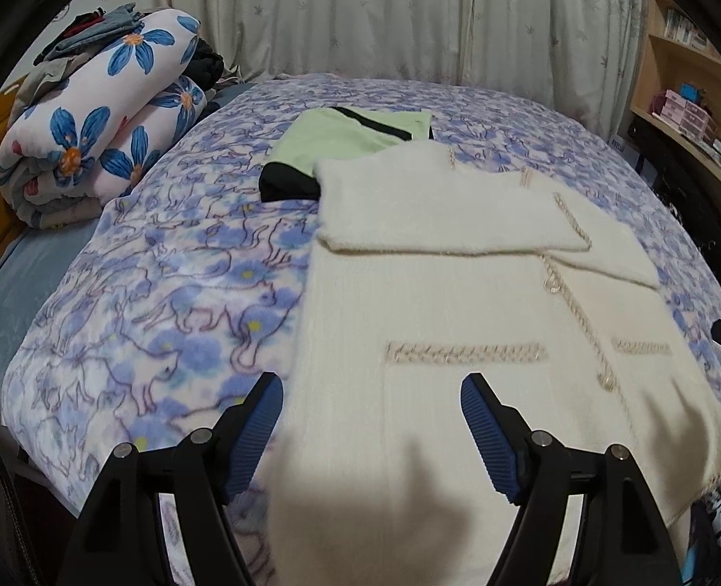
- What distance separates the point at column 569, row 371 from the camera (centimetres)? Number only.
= 21.4
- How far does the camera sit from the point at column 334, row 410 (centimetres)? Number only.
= 20.1
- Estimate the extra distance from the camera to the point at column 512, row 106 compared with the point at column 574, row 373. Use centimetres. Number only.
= 65.9
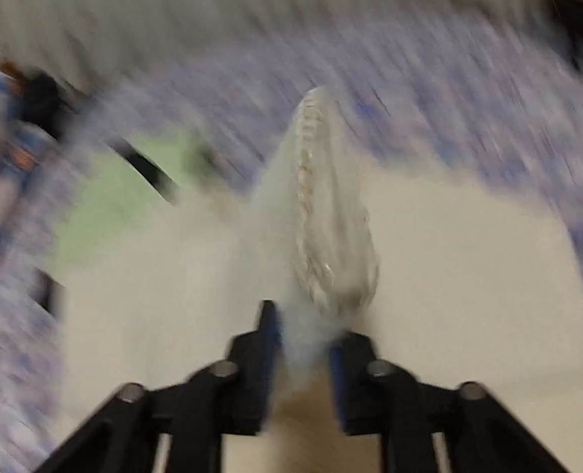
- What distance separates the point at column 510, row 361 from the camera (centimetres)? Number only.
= 18.4
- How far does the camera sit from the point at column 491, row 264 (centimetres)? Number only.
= 24.3
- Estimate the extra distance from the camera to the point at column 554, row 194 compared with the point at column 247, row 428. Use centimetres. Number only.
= 20.9
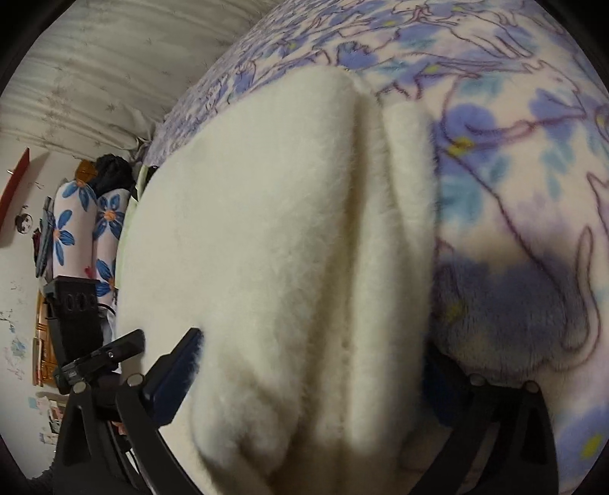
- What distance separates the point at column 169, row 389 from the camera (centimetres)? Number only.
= 6.5
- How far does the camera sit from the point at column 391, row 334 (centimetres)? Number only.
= 7.2
